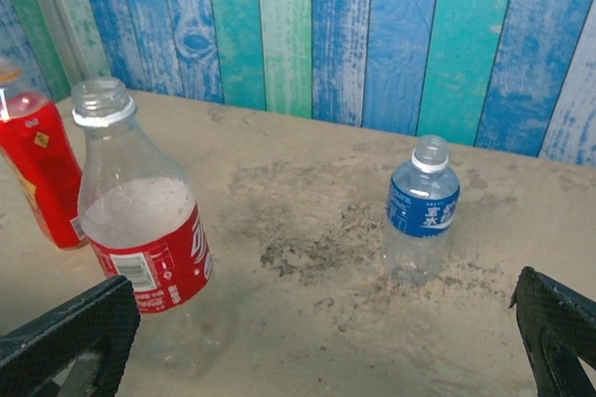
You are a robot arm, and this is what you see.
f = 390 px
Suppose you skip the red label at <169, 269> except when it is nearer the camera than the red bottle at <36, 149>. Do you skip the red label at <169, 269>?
No

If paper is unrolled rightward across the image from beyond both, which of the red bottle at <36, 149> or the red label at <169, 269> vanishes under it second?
The red label

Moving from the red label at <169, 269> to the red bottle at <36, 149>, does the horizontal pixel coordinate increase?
No

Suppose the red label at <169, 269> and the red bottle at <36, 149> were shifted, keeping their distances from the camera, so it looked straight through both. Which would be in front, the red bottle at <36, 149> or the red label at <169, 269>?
The red label

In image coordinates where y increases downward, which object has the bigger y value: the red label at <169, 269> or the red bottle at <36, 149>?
The red label

